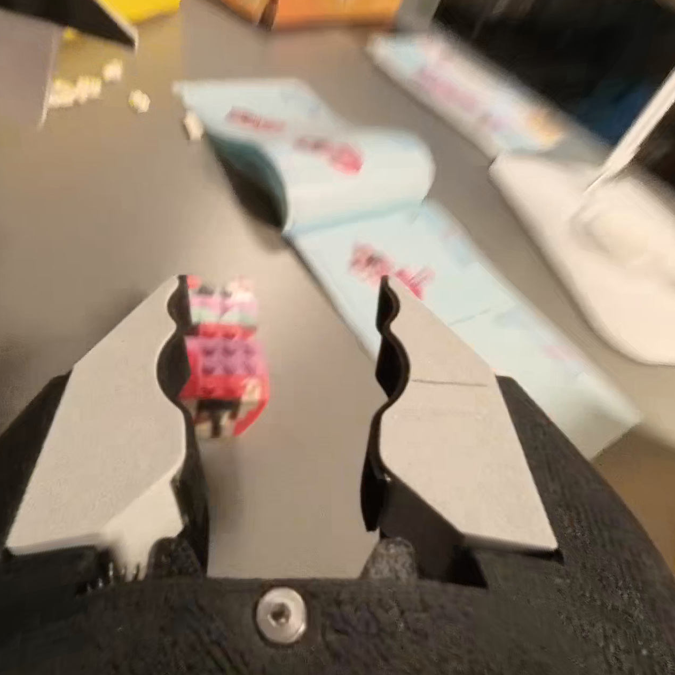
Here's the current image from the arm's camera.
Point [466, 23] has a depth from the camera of 3368 millimetres.
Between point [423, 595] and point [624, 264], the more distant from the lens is point [624, 264].
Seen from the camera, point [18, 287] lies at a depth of 186 millimetres.
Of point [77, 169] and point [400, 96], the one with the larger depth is point [400, 96].
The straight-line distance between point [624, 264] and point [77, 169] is 400 millimetres.
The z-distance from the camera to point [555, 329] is 295 millimetres.
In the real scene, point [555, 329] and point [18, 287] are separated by 309 millimetres, point to point.
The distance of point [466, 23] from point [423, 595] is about 4260 millimetres.
